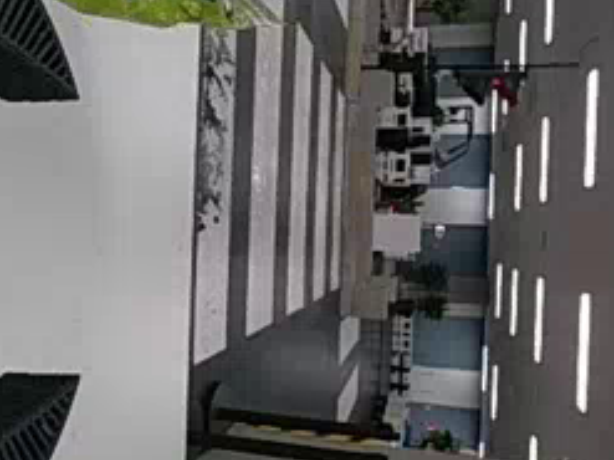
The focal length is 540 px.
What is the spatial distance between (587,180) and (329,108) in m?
2.929

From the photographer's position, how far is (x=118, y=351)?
0.479 m

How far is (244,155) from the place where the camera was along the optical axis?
9.987 feet

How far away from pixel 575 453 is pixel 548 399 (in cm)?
131.7

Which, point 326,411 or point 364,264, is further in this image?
point 364,264

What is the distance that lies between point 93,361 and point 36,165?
174mm

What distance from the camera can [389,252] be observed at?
29.073 feet

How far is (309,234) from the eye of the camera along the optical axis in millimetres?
4735

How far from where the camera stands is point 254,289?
3.300m

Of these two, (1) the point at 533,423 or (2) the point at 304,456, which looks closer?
(2) the point at 304,456

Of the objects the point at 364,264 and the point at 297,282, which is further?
the point at 364,264

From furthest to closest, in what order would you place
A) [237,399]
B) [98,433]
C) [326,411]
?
[326,411] → [237,399] → [98,433]

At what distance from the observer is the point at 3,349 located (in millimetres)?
342

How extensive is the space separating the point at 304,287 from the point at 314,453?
2.529m

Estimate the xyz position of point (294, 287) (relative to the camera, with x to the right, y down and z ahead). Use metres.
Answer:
(-0.108, 0.457, 4.318)

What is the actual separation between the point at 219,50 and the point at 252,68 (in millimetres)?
505

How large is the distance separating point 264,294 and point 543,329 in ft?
18.840

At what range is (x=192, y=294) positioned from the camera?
2.489 metres

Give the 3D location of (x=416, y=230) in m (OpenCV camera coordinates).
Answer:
(1.742, 0.001, 8.862)

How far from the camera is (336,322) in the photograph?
646.9 centimetres

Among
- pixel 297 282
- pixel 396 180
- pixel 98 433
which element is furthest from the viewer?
pixel 396 180

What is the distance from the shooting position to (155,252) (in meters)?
0.538

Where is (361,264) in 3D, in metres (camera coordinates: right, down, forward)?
(0.707, 0.463, 7.233)
